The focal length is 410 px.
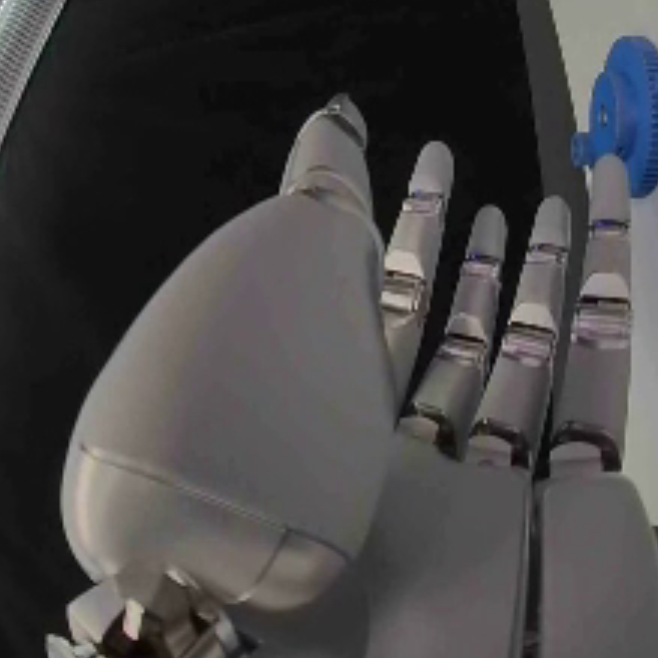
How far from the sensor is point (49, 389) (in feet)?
2.488

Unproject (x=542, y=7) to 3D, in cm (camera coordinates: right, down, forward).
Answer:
(17.3, -18.8, 24.0)

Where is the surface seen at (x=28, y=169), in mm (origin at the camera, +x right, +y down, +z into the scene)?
(-863, -310, 905)

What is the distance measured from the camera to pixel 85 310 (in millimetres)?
760

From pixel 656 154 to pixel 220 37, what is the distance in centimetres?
89.7

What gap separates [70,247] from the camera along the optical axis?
2.637 feet

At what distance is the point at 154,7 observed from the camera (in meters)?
0.868

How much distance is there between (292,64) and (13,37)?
1086 mm

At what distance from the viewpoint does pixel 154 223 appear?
0.742 m

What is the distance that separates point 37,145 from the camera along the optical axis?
2.992 ft

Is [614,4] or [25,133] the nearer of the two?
[614,4]

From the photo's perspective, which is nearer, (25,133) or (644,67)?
(644,67)

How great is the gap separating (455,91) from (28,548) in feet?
3.724

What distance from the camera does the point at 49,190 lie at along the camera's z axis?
2.822ft

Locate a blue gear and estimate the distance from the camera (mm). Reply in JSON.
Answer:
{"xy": [641, 103], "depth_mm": 104}

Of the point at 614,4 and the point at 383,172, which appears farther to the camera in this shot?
the point at 383,172

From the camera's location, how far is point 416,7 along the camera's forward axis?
25.53 inches
